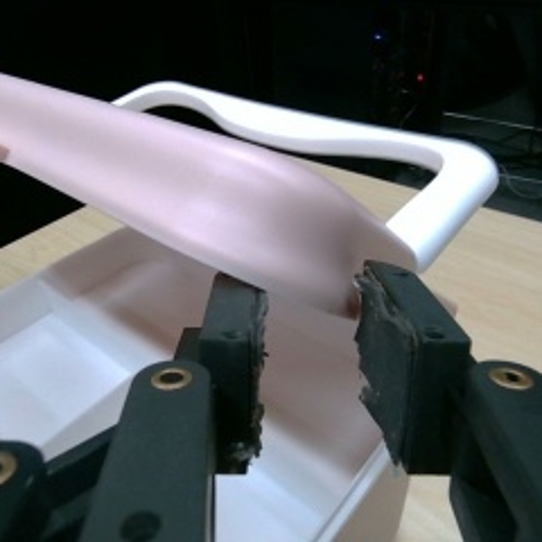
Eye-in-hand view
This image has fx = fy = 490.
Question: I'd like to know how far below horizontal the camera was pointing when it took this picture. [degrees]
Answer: 36

